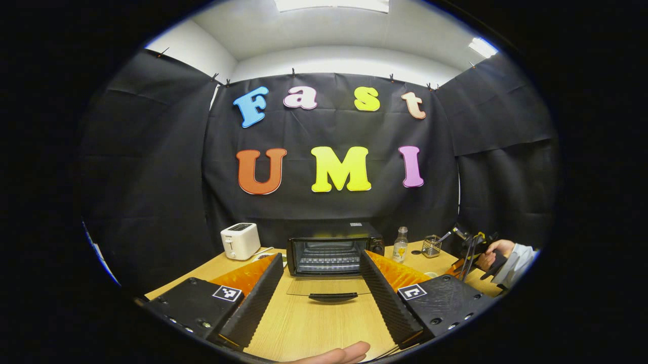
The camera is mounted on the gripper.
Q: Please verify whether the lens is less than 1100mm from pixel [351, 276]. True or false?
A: true
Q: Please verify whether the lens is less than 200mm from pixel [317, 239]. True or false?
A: false
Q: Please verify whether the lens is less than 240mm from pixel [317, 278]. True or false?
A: false
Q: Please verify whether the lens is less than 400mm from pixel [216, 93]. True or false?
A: false
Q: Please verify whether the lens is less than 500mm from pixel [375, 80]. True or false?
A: false
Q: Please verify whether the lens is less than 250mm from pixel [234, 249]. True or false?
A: false
